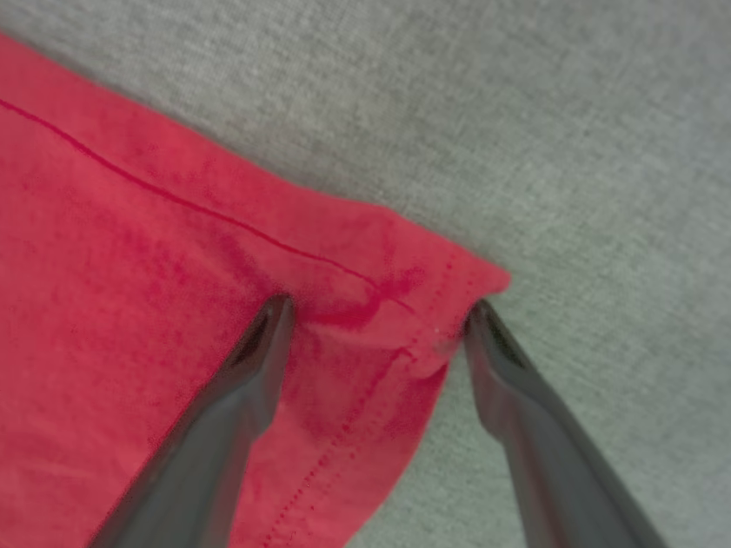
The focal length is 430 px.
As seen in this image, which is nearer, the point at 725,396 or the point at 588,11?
the point at 588,11

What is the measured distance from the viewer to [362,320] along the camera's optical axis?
0.306 ft

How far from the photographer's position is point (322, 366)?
3.81 inches

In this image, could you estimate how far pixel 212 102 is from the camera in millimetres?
79

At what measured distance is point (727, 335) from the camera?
0.10m

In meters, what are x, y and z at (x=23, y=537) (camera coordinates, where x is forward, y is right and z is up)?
(0.108, -0.091, -0.070)

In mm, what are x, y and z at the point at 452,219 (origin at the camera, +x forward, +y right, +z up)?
(88, 18, 11)

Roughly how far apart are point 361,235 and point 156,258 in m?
0.04

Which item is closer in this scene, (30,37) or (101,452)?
(30,37)

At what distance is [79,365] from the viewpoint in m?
0.10

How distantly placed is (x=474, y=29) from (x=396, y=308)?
0.06 meters

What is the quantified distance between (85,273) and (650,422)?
0.14m

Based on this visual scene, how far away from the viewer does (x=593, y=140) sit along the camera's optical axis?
85 millimetres

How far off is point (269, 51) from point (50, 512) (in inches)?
4.92

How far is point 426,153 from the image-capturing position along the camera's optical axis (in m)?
0.08

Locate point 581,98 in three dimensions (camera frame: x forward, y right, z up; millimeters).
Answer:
(83, 42, 34)

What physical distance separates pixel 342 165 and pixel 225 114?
0.077ft

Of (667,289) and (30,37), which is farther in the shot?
(667,289)

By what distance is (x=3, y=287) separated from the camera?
0.292 ft

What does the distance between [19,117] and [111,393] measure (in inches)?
2.41

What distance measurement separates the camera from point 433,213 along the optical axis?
0.09 meters
